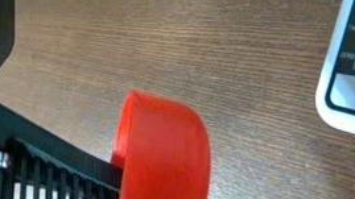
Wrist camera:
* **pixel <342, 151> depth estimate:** 7.5 in
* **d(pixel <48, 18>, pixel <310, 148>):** 11.9 in
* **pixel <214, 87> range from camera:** 9.8 in
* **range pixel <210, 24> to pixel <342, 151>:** 4.3 in
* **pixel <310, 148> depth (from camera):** 7.9 in
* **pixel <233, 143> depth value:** 9.1 in
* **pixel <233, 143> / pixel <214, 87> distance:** 1.4 in
